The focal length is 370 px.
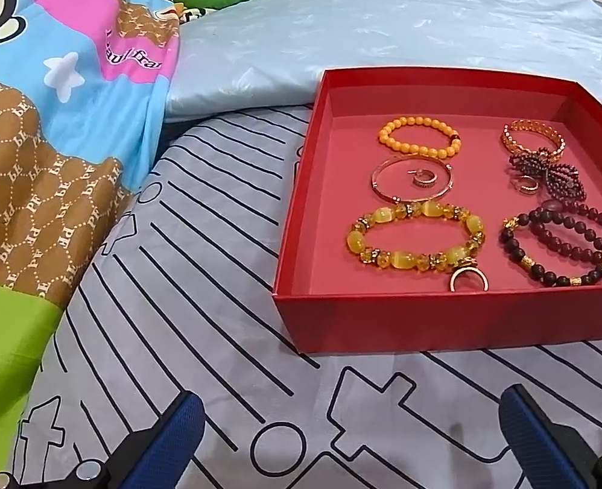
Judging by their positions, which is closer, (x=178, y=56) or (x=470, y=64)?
(x=470, y=64)

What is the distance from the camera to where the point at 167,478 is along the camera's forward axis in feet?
0.265

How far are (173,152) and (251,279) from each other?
0.194m

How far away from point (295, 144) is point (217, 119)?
0.115 metres

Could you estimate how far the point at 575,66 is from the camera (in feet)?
1.026

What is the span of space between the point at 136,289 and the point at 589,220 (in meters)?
0.310

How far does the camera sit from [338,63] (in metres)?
0.336

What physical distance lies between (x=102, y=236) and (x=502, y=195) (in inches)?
12.64

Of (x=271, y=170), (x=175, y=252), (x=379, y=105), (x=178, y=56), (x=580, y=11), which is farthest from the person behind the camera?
(x=580, y=11)

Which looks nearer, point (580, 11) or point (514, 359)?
point (514, 359)

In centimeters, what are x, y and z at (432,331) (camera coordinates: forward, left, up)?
(14.7, -5.5, -3.6)

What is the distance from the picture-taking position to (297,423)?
6.02 inches

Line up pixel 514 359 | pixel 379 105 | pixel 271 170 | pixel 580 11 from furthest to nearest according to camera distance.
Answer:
pixel 580 11
pixel 379 105
pixel 271 170
pixel 514 359

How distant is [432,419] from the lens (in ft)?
0.463

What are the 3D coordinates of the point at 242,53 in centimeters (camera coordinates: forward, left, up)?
(39.7, 7.4, 22.7)

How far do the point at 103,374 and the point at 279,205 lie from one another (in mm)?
160

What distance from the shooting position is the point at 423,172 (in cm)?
25.1

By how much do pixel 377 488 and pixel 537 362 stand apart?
9.7cm

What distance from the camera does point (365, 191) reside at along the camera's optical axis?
250 mm

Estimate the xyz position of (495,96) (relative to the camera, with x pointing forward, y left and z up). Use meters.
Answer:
(0.285, -0.170, 0.140)

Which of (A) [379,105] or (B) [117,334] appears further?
(A) [379,105]

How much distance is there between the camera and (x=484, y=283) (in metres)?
0.177

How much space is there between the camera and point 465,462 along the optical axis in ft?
0.408
